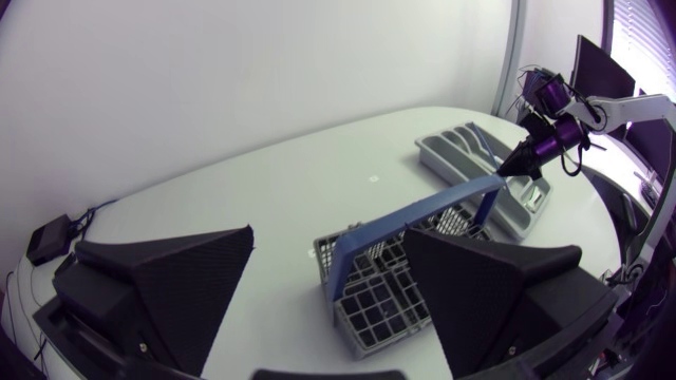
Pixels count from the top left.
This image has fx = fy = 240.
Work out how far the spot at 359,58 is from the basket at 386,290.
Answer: 650 millimetres.
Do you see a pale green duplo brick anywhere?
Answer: No.
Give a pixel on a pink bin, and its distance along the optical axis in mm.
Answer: Not in frame.
